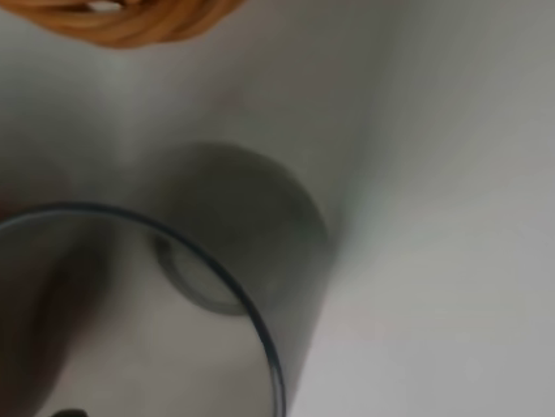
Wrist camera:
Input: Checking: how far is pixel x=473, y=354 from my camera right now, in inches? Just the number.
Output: 8.8
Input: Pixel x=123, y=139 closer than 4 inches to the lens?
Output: no
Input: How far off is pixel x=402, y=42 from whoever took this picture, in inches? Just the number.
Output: 8.1
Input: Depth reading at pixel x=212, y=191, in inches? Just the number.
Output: 8.9
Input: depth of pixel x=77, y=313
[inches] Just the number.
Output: 9.1
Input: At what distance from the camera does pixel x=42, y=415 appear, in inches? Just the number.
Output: 8.2
